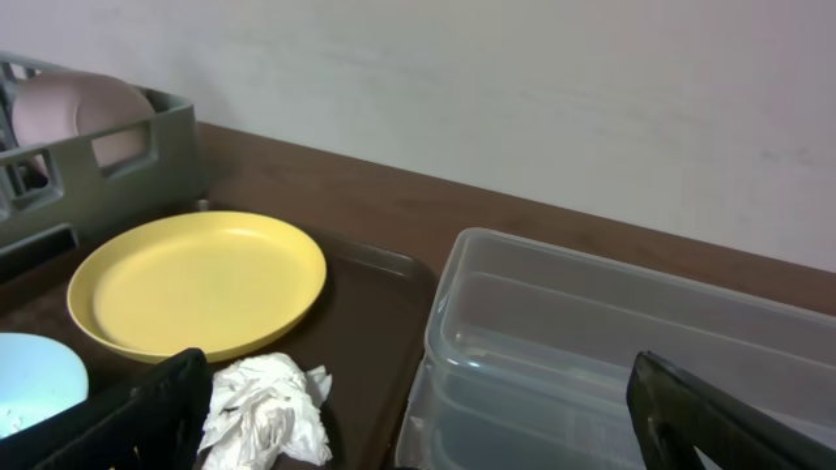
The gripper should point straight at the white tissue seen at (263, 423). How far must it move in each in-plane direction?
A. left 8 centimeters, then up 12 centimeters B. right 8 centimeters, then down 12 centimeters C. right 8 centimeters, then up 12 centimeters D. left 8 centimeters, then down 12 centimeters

D

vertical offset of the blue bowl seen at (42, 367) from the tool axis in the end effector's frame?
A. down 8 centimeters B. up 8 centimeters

A

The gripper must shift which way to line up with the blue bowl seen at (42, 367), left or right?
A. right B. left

B

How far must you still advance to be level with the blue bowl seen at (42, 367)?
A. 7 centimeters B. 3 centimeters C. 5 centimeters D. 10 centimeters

D

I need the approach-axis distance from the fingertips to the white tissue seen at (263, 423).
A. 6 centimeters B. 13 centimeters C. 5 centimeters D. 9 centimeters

D

